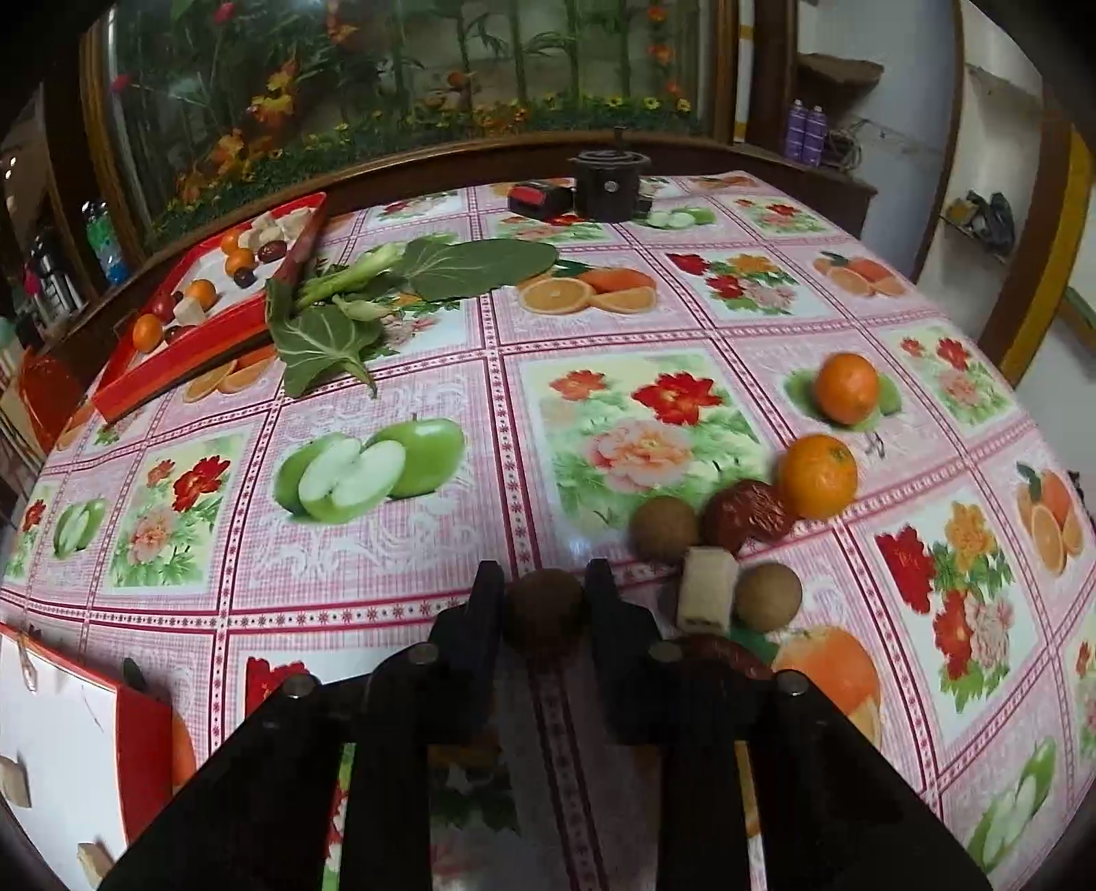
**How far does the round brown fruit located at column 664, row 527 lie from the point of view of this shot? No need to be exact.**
5 inches

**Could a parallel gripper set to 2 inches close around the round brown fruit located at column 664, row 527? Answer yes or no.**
Yes

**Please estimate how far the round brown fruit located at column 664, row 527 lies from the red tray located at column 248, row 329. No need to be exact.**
11 inches

